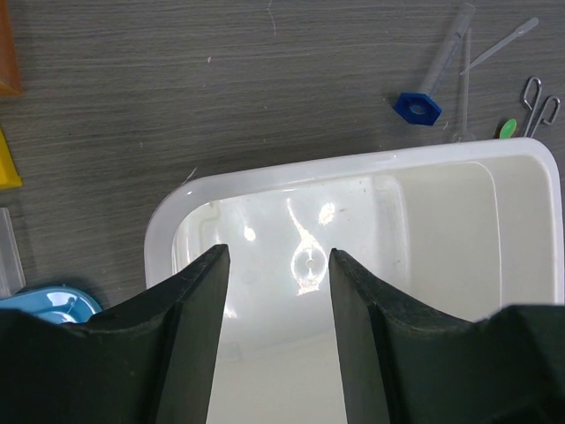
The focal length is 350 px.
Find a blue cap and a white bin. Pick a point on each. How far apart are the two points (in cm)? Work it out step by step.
Blue cap: at (417, 108), depth ~ 41.5 cm
White bin: at (455, 224), depth ~ 37.7 cm
Difference in the image plane ~ 14.2 cm
Depth difference = 41.5 - 37.7 = 3.8 cm
Straight-line distance = sqrt(difference in the image plane**2 + depth difference**2) = sqrt(14.2**2 + 3.8**2) = 14.7 cm
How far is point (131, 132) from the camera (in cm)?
34.0
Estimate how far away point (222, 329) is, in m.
0.39
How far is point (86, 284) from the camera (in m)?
0.34
